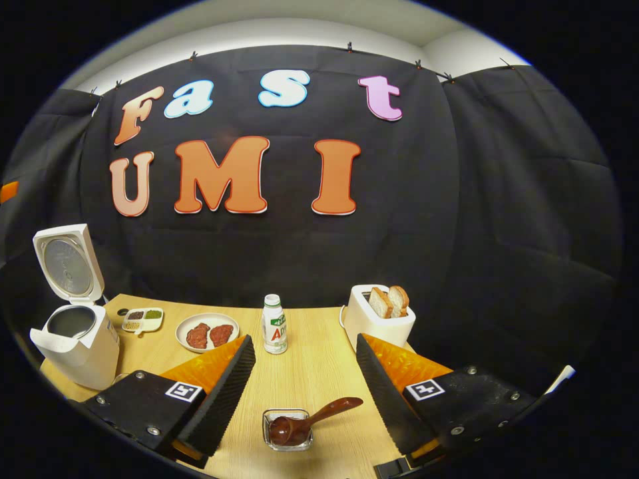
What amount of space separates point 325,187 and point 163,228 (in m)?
0.66

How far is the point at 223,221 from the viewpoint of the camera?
0.72m

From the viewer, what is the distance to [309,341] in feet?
1.89

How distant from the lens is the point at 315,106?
0.65 metres

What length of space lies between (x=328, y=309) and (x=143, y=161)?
101.8 cm

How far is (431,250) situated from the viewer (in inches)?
33.71

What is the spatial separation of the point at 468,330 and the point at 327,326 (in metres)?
0.63

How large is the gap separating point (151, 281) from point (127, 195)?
45.5cm

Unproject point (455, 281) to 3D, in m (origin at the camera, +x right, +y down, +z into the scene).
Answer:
(0.613, 0.205, 0.798)

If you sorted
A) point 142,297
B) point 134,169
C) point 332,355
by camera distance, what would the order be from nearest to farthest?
point 332,355
point 134,169
point 142,297

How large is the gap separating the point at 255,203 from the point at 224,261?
0.922 feet

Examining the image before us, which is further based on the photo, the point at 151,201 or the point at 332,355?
the point at 151,201

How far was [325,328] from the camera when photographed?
0.65 metres

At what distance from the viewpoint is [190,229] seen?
2.309 ft

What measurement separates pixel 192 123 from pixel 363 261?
92.1cm

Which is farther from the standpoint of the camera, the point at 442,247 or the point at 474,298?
the point at 442,247

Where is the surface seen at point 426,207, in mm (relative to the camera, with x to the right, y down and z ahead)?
(449, -150, 806)

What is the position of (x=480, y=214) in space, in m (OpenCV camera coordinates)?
(0.664, -0.119, 0.684)

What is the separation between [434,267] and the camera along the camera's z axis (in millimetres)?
878

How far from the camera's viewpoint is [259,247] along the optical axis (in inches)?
30.04

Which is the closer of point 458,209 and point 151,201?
point 151,201

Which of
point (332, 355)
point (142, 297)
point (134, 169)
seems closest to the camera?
point (332, 355)

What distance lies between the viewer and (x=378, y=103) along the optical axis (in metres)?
0.68
